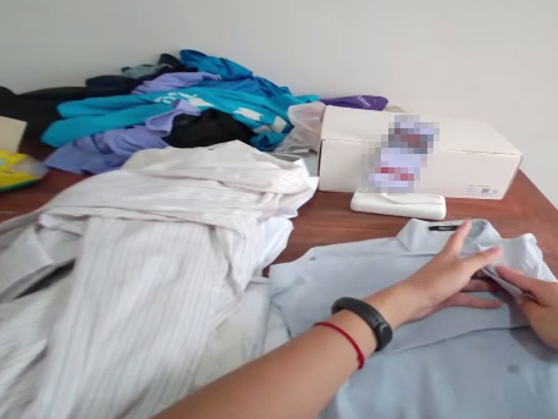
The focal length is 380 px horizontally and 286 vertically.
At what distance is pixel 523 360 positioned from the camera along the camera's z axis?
0.331m

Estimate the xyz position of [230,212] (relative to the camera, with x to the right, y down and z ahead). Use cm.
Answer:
(-4.8, 0.4, 47.4)

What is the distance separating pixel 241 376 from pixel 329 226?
304mm

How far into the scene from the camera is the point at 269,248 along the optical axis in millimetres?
492

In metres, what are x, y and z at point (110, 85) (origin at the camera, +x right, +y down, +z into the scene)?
(-0.303, -0.319, 0.873)

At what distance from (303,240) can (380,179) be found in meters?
0.155

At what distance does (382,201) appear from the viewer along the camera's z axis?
1.876 feet

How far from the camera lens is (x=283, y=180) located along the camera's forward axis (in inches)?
19.94

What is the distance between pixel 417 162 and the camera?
1.841ft

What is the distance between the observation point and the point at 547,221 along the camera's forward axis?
0.550 metres

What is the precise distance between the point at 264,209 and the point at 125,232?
14.3 cm

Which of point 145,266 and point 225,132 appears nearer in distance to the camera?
point 145,266

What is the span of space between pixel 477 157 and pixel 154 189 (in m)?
0.458

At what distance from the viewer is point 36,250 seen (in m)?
0.423

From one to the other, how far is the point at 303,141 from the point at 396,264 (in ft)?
1.329

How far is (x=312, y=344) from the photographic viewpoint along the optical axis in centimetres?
31.9

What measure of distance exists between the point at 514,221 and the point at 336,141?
1.136ft

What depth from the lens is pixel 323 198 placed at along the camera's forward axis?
2.174ft

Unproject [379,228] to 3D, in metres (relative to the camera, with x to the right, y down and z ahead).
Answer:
(0.144, 0.039, 0.557)
